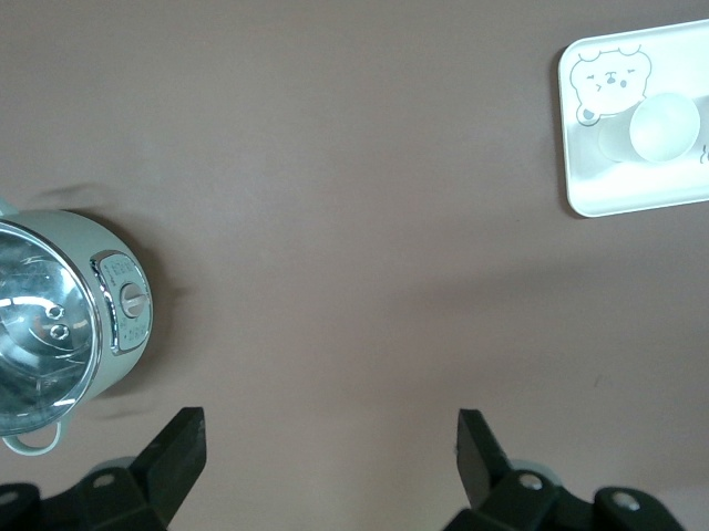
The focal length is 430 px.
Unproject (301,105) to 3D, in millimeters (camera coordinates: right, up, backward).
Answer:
(-71, 210, -545)

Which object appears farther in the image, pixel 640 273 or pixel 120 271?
pixel 640 273

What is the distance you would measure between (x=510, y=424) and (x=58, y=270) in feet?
2.054

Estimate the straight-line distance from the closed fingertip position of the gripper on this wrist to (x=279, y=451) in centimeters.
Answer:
50.5

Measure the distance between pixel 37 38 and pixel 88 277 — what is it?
33.0 cm

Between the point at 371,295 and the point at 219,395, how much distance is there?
0.257 m

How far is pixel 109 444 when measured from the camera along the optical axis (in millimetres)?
614

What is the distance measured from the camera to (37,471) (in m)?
0.621

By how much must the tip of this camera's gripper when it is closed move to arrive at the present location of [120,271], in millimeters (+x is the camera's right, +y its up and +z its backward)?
(-264, 61, -329)

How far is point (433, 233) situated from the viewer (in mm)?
570

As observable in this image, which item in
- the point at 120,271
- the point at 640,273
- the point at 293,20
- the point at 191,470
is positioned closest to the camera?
the point at 191,470

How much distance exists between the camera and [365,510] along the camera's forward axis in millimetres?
631

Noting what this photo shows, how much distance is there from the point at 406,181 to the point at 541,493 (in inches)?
19.26

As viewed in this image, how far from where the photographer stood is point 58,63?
0.537 meters

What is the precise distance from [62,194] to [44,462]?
0.391 metres

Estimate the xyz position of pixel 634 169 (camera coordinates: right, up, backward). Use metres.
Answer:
(0.361, 0.132, -0.557)

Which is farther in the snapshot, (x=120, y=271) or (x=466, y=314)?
(x=466, y=314)

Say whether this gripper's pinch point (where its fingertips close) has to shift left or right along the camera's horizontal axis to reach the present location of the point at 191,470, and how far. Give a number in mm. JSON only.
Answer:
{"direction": "left", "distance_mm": 45}

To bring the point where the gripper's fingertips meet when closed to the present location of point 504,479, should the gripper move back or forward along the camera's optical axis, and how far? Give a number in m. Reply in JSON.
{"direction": "back", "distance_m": 0.053}

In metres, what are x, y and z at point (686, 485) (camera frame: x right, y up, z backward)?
(0.480, -0.314, -0.624)

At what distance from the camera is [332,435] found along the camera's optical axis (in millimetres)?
612

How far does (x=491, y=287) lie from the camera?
22.87 inches

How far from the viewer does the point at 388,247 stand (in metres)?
0.572

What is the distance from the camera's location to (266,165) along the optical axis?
0.556 metres

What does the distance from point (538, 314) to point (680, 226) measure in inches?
8.67

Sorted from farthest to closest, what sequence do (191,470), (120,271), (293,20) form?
(293,20) → (120,271) → (191,470)

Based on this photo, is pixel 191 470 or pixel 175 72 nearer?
pixel 191 470
